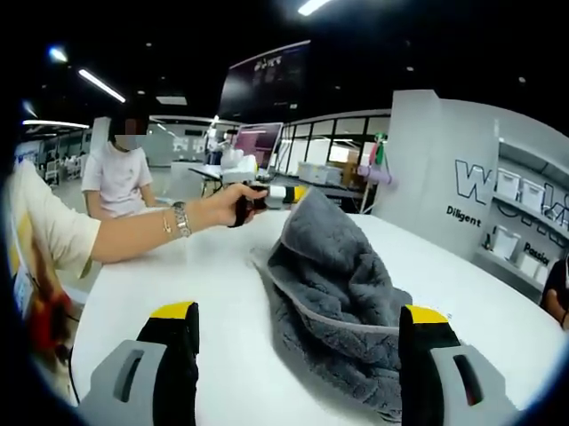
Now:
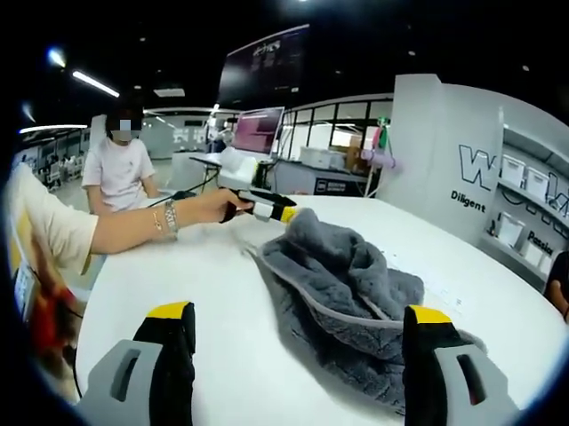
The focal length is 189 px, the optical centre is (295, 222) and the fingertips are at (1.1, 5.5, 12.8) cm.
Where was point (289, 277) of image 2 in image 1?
[285, 287]
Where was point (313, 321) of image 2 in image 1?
[304, 328]
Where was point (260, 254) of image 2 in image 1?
[264, 265]
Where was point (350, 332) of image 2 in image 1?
[338, 336]
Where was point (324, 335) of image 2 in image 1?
[314, 340]
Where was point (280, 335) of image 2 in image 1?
[274, 341]
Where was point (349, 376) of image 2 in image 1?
[339, 379]
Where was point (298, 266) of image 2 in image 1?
[294, 279]
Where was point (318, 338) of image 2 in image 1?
[308, 343]
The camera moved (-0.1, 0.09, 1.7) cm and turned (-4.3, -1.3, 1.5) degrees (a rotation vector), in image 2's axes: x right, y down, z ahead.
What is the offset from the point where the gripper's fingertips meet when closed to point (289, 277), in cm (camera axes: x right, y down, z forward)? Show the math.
Match in image 1: (285, 287)
Lens distortion: small
With the camera's turn undone = (285, 287) rotated by (4.3, 1.3, -1.5) degrees = (291, 272)
Shift in y = 272 - 277 = -5 px, too small to triangulate
Estimated depth: about 23.7 cm
Right of the camera: about -0.8 cm
Down from the camera: about 7.1 cm
Offset = (right, down, depth) - fingertips = (-0.8, 7.1, 23.7) - (1.1, 5.5, 12.8) = (-1.9, 1.6, 10.9) cm
Between the fingers? no
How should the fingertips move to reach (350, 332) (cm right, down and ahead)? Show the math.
Match in image 1: (338, 336)
Lens distortion: too large to triangulate
Estimated depth: about 14.5 cm
Right of the camera: about 5.0 cm
Down from the camera: about 10.1 cm
Offset = (right, down, depth) - fingertips = (5.0, 10.1, 14.5) - (1.1, 5.5, 12.8) = (3.9, 4.6, 1.7) cm
Between the fingers? no
